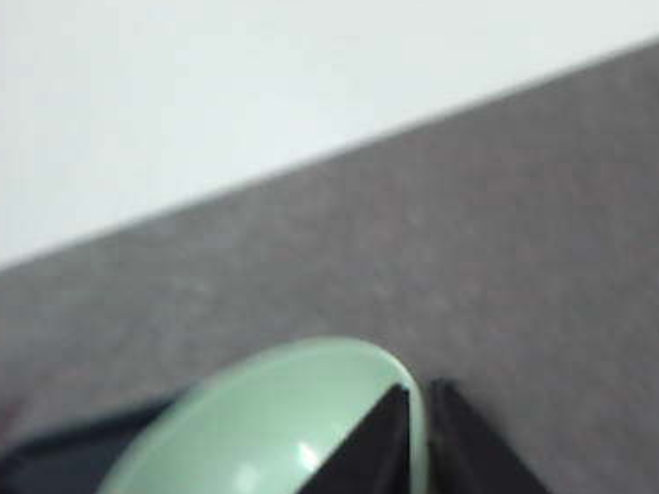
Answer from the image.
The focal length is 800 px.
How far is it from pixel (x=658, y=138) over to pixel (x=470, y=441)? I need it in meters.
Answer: 0.435 m
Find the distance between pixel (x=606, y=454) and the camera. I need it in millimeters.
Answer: 296 mm
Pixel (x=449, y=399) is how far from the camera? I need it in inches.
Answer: 4.5 in
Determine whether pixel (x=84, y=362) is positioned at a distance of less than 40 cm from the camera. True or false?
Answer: false
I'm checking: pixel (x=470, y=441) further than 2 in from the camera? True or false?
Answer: true
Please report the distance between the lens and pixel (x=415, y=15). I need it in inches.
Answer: 26.9 in
